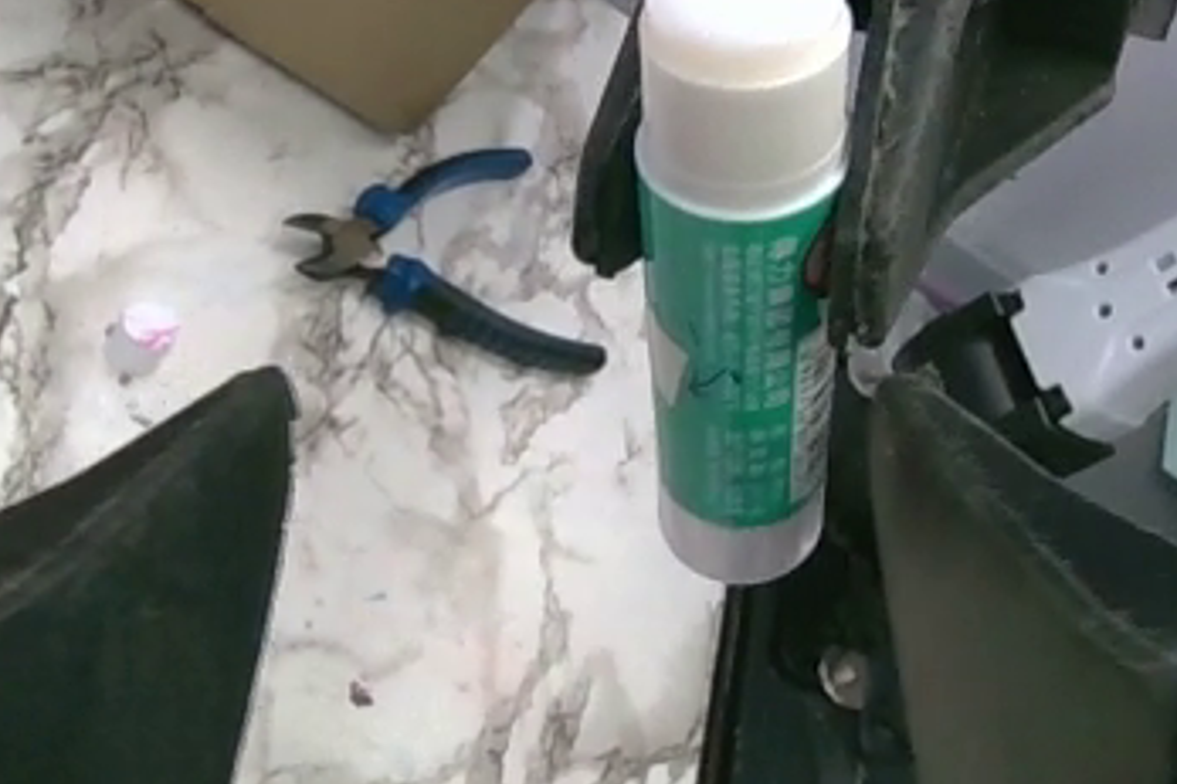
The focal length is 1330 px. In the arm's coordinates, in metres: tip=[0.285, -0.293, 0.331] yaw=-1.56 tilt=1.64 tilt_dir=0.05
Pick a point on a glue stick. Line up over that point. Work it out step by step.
Glue stick: pixel (744, 25)
Going straight down, the gripper lands at: (578, 405)
Offset right in the picture ≈ -0.017 m (as if seen from straight overhead; perspective puts the point's pixel right of the landing spot)
Offset up in the picture ≈ -0.003 m
Picture right, in the arm's axes = (cos(yaw), sin(yaw)) = (cos(-1.56), sin(-1.56)) = (0.011, -1.000)
Picture up, in the arm's axes = (-sin(yaw), cos(yaw)) = (1.000, 0.011)
Move = offset right × picture right + offset up × picture up = -0.017 × (0.011, -1.000) + (-0.003) × (1.000, 0.011) = (-0.003, 0.017) m
Target = tip + move = (0.285, -0.293) + (-0.003, 0.017) = (0.282, -0.276) m
Length of the move = √((-0.003)² + 0.017²) = 0.017 m
Lined up already (within 0.02 m)? 0.017 < 0.02, so yes
